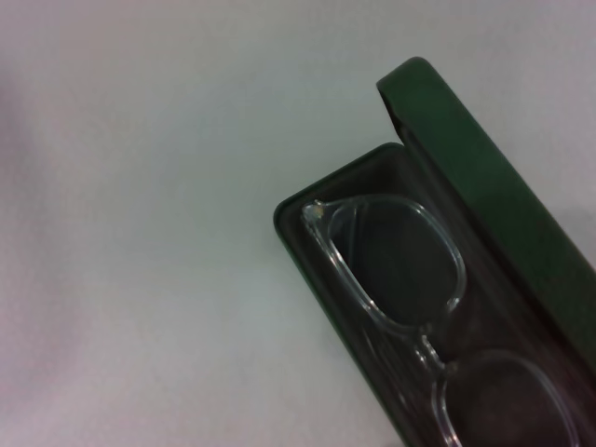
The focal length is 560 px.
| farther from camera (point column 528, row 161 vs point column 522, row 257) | point column 528, row 161 |
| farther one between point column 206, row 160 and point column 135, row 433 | point column 206, row 160 |
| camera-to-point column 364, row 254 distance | 0.220 m |
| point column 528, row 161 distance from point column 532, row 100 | 0.032 m |
